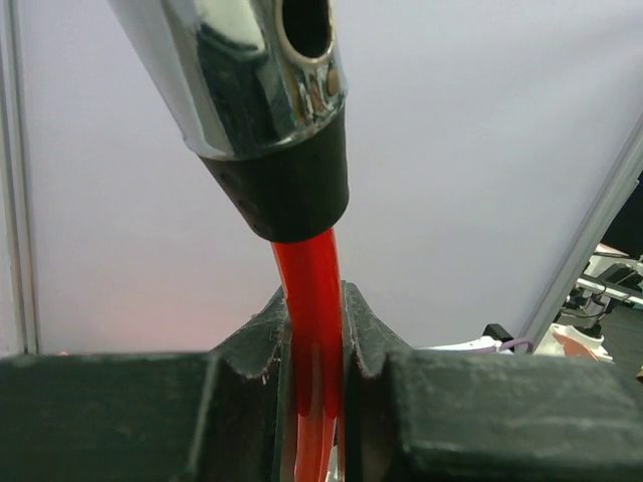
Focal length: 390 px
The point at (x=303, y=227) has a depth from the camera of 0.068 m.
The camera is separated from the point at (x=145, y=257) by 0.766 m.
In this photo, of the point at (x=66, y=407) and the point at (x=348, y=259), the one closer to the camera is the point at (x=66, y=407).
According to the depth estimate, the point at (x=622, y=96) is 0.642 m from the camera.
